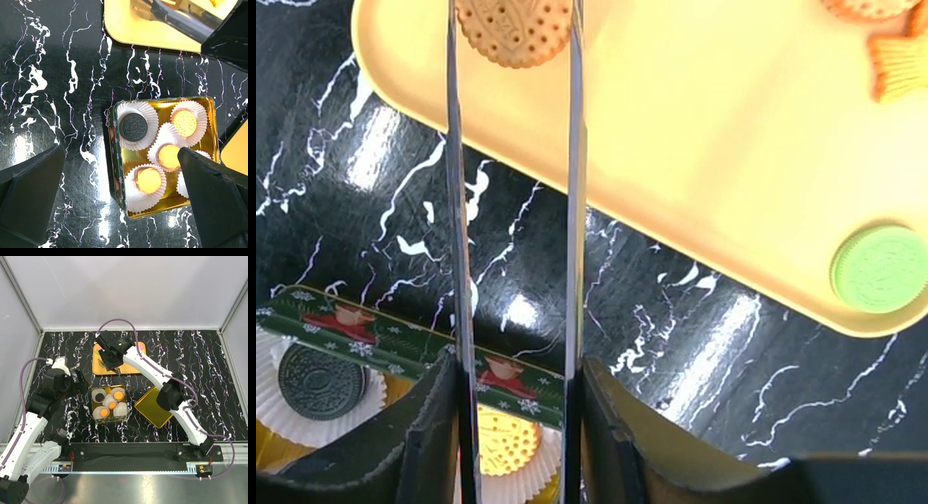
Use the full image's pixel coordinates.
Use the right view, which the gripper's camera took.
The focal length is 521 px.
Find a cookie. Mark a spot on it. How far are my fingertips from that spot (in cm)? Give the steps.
Where the fingertips would meet: pixel (519, 367), depth ≈ 14.9 cm
Cookie: pixel (514, 18), depth ≈ 20.0 cm
Ahead = object depth − fingertip depth = 20.0 − 14.9 = 5.1 cm
Right of the fingertips ≈ -0.3 cm
Down from the fingertips ≈ -12.8 cm
Total distance = √(ahead² + right² + down²) = √(5.1² + (-0.3)² + (-12.8)²) = 13.8 cm
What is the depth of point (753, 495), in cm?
4.0
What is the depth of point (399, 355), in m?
0.239
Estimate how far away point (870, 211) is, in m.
0.251
